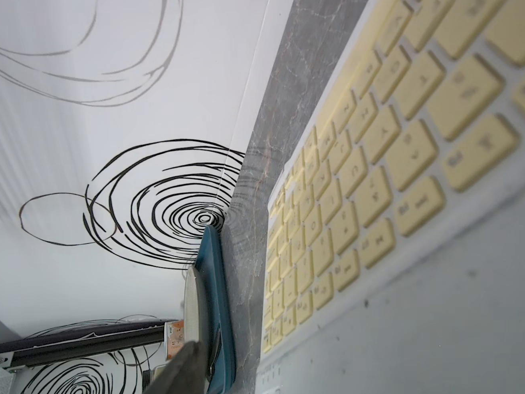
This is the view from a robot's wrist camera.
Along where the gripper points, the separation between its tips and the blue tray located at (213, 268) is 262 mm.
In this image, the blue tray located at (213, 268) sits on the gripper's left.
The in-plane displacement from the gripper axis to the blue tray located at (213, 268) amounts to 107 mm left and 182 mm down.
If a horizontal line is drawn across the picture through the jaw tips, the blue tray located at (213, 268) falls above it.
